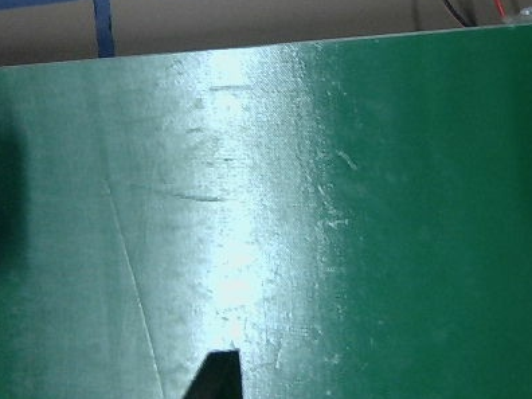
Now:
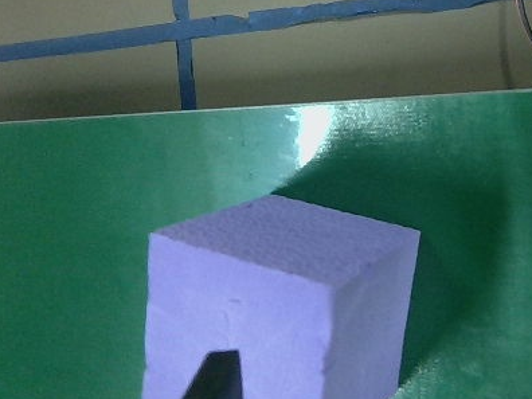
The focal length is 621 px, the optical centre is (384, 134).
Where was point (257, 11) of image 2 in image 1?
out of view
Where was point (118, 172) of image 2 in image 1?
[38, 122]
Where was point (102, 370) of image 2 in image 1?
[24, 320]
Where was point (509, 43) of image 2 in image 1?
[420, 0]
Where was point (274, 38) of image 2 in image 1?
out of view
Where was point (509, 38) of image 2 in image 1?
out of view
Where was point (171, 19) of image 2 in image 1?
out of view
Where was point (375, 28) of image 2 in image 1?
out of view
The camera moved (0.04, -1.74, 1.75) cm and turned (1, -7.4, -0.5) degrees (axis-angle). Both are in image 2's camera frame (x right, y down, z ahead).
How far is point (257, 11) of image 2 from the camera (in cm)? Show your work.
Match in image 1: out of view, so can't triangulate
Depth ≈ 30.5 cm
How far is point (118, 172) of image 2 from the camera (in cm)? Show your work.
Match in image 1: (38, 122)
Lens distortion: small
Without the rotation = (38, 122) rotated by (-1, 7.4, 0.5) degrees = (137, 131)
Parallax in y = 131 − 172 = -41 px
Pixels from centre = 131 − 134 = -3 px
Depth = (focal length × move down − pixels from centre × move ahead) / parallax = (621 × (-1.74) − (-3) × 1.75) / (-41) = (-1080.54 − (-5.25)) / (-41) = -1075.29 / (-41) = 26.2 cm
